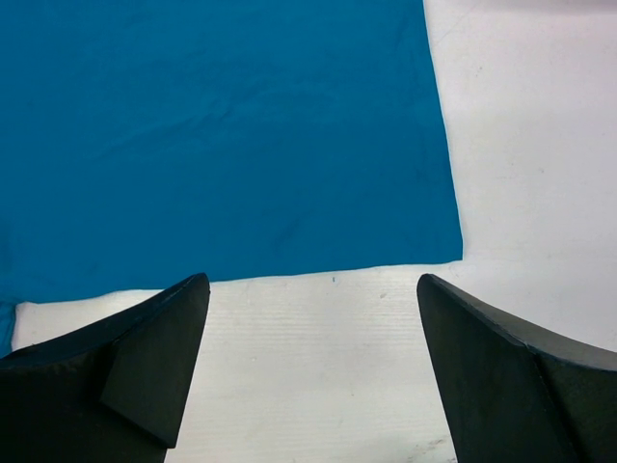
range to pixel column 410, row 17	0.303 m
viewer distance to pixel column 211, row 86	0.310 m
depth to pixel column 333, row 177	0.311 m
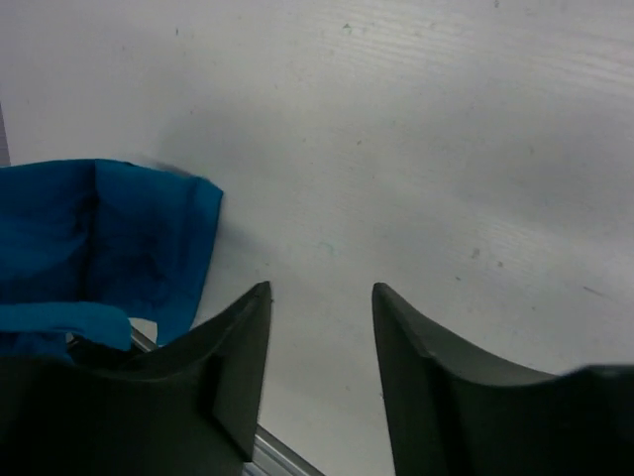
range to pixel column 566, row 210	0.202 m
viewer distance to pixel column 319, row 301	0.311 m
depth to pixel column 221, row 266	0.366 m
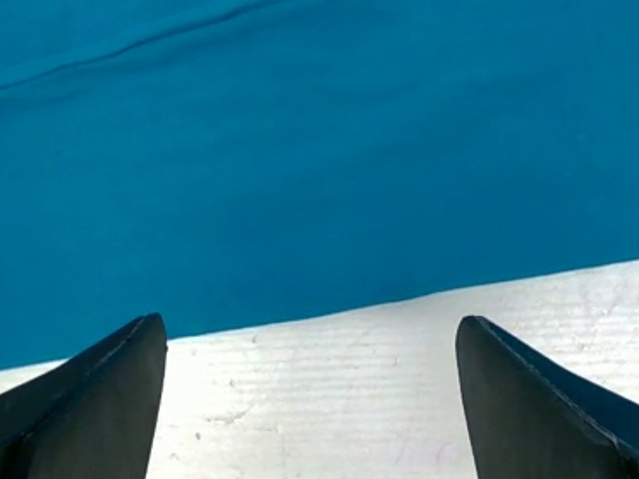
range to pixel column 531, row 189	0.228 m
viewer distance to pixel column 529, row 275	0.232 m
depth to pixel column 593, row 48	0.220 m
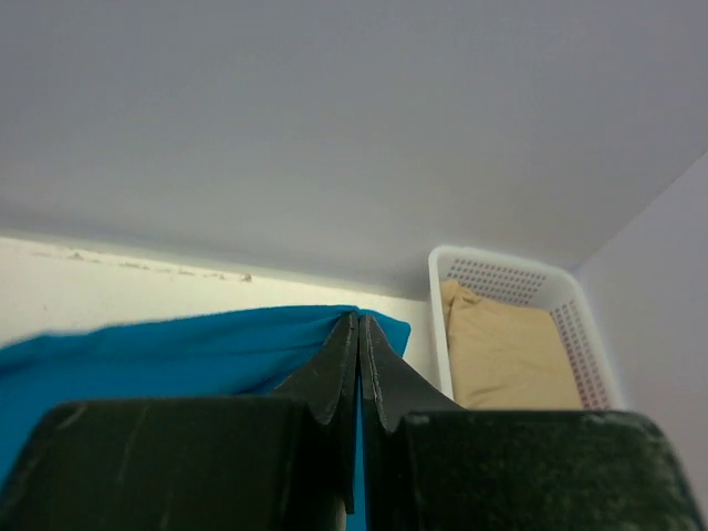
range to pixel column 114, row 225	0.597 m
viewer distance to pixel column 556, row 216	0.598 m
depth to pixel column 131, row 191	0.552 m
